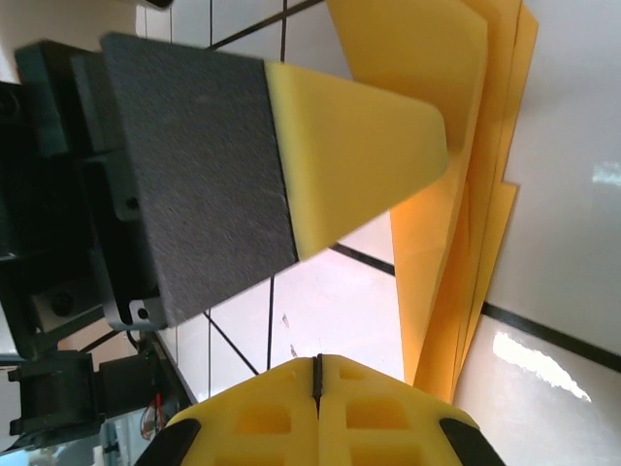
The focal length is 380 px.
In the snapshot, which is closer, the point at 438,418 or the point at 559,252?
the point at 438,418

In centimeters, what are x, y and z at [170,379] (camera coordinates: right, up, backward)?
(-15.0, -15.3, -41.0)

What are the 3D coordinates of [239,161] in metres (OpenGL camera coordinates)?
(-0.013, 0.014, -0.069)

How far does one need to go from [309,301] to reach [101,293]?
4.09 inches

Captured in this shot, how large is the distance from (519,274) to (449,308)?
0.024 m

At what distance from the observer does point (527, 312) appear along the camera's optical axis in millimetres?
97

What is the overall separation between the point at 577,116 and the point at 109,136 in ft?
0.338

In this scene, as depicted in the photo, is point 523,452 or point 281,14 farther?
point 281,14

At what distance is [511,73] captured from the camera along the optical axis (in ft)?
0.313

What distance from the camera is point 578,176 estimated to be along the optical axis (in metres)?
0.085

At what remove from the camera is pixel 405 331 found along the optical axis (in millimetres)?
131

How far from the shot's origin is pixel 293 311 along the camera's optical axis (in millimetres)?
195

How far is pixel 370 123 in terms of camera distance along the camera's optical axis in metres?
0.073

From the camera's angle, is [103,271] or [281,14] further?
[281,14]

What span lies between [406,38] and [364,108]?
0.181ft

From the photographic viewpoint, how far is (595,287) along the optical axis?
0.084 meters

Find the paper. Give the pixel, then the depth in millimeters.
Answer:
[475, 165], 105 millimeters

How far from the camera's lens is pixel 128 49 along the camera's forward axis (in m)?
0.069
